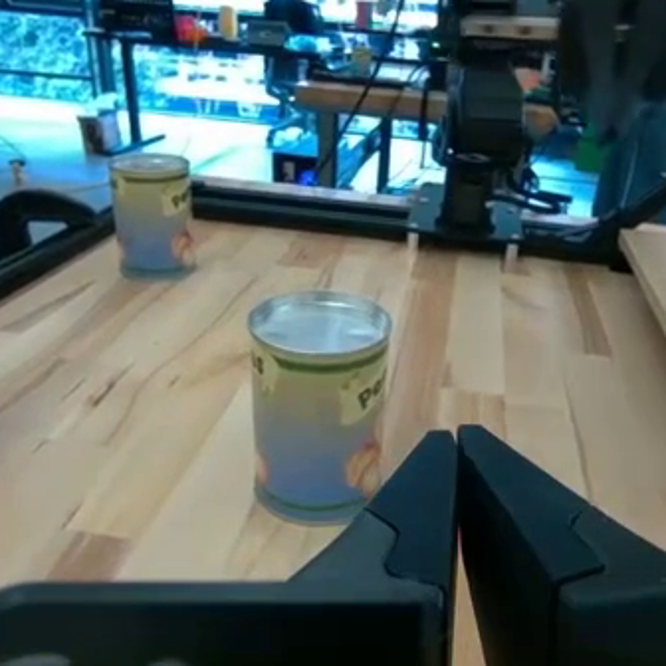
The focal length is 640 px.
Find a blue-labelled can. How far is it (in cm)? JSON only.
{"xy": [151, 179], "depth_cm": 52.9}
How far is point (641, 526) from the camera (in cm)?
33.6
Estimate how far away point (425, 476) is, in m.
0.085
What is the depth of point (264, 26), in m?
3.534
